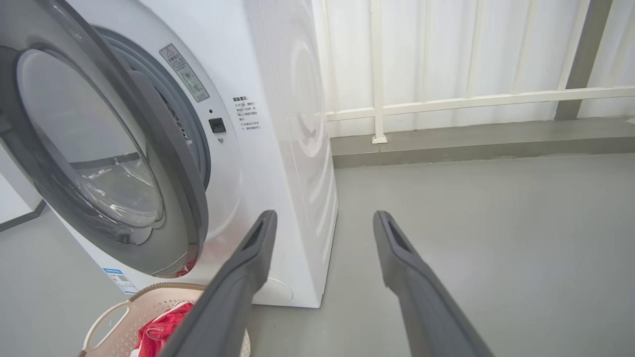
Prompt: Guess how far the spot at <297, 71> is from the lens.
Response: About 47.5 centimetres

Prompt: Give the pixel coordinates of the big white boxy washing machine.
Response: <292, 149>

Prompt: Who's farther from the camera here, the spot at <185, 98> or the spot at <426, 47>?
Response: The spot at <426, 47>

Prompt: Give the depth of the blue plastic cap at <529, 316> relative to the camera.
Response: Blue plastic cap not found

